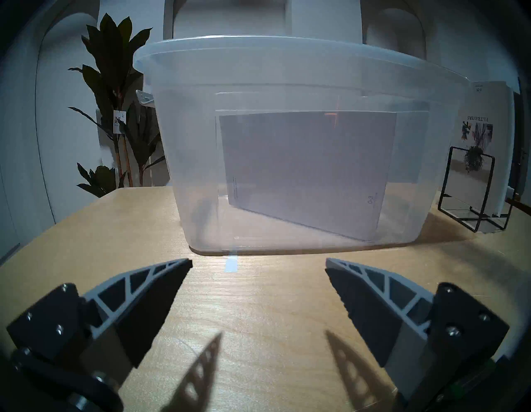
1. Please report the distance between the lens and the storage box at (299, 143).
199 millimeters, roughly.
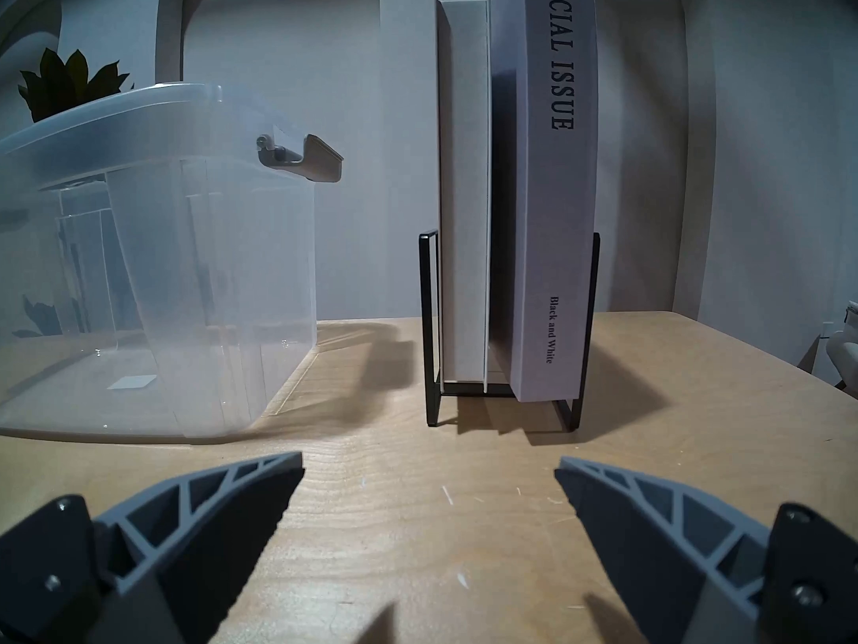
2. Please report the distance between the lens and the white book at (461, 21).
190 millimeters, roughly.
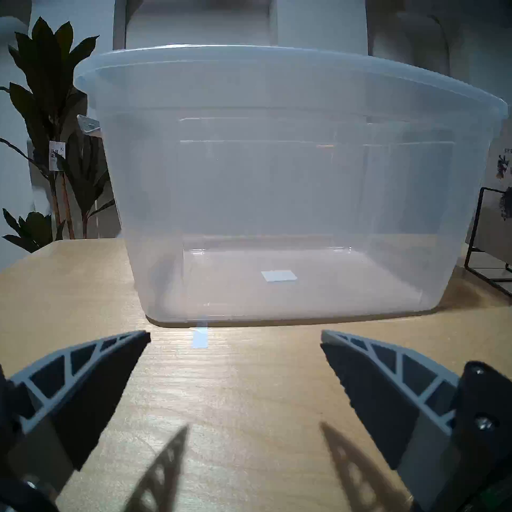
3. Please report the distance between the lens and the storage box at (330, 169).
195 millimeters, roughly.
